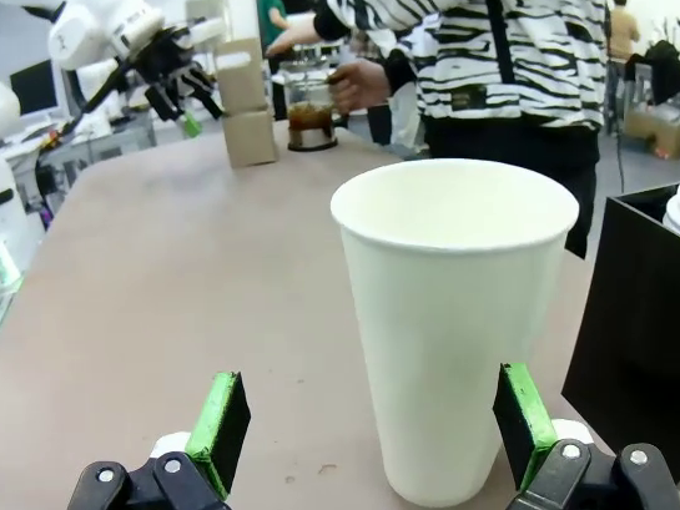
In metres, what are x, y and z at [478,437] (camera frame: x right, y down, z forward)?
(0.060, 0.078, 0.179)

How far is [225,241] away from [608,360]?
1.394 feet

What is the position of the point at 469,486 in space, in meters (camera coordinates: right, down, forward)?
(0.067, 0.119, 0.207)

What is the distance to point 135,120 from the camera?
2.334 meters

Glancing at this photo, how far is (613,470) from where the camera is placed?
0.087 metres

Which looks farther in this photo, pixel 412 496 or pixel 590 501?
pixel 412 496

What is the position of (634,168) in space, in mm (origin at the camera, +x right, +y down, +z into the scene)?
(2595, -772, 3375)

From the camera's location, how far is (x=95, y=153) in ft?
6.709

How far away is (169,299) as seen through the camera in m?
0.421

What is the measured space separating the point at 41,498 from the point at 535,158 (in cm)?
68.9

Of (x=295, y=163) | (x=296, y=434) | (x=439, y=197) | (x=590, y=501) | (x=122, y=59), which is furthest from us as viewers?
(x=295, y=163)

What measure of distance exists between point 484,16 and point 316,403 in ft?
1.854

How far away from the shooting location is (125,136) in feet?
6.807

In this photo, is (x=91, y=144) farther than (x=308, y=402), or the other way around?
(x=91, y=144)

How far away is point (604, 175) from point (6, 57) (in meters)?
7.396

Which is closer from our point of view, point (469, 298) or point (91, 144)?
point (469, 298)

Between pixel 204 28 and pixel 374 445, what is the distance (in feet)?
1.985

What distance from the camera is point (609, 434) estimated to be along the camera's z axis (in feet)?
0.748

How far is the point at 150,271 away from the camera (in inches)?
18.81

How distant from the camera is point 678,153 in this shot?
365.5 cm

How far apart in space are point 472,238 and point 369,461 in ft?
0.469

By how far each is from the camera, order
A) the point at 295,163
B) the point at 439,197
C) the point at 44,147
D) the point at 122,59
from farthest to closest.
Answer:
the point at 44,147, the point at 295,163, the point at 122,59, the point at 439,197

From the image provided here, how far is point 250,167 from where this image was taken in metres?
0.779
